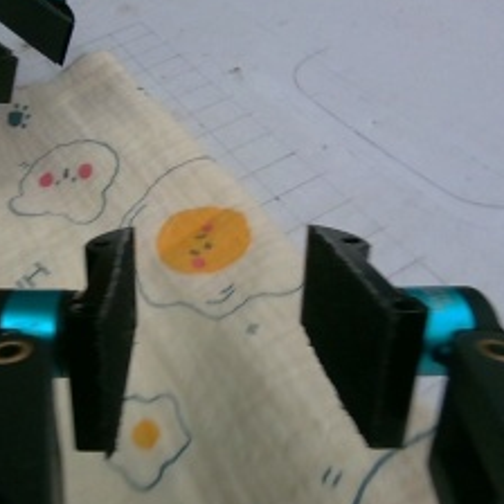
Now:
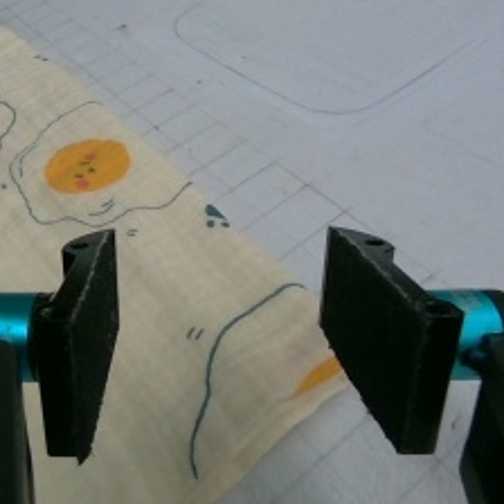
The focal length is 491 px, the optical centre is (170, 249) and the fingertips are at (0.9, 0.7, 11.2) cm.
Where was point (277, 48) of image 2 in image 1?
[415, 115]
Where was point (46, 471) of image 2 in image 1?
out of view
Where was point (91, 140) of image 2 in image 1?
[207, 208]
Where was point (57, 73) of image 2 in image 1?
[164, 117]
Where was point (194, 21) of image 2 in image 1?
[316, 71]
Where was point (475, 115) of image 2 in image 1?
out of view
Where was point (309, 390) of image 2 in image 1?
out of view
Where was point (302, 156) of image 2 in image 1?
[451, 257]
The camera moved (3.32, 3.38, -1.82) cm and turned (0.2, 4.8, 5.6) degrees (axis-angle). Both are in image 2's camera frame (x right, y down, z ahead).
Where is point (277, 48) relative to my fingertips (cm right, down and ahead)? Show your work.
Same point in image 1: (415, 115)
Lens distortion: small
With the camera's turn undone = (415, 115) rotated by (-0.2, -4.8, -5.6) degrees = (352, 101)
Disparity in x = 352 - 277 = 75 px
Pixels from centre = 352 - 170 = 182 px
Depth = (focal length · move right - pixels from centre · move ahead) / disparity = (491 · 3.32 - 182 · (-1.82)) / 75 = (1630.12 - (-331.24)) / 75 = 1961.36 / 75 = 26.2 cm
Right of the camera = (x - centre x) · depth / focal length = (277 - 170) · 26.2 / 491 = 5.7 cm
Down from the camera = (y - centre y) · depth / focal length = (48 - 249) · 26.2 / 491 = -10.7 cm
Offset = (right, down, depth) - fingertips = (5.7, -10.7, 26.2) - (0.9, 0.7, 11.2) = (4.8, -11.4, 15.0) cm
Would closing now pinch that exact spot? no
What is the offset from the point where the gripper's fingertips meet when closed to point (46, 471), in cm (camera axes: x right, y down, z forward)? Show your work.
Same point in image 1: out of view, so can't triangulate
Estimated depth ≈ 14.6 cm
Right of the camera = (x - centre x) · depth / focal length = (46 - 170) · 14.6 / 491 = -3.7 cm
Down from the camera = (y - centre y) · depth / focal length = (471 - 249) · 14.6 / 491 = 6.6 cm
Offset = (right, down, depth) - fingertips = (-3.7, 6.6, 14.6) - (0.9, 0.7, 11.2) = (-4.6, 5.9, 3.4) cm
Would closing now pinch that exact spot? no
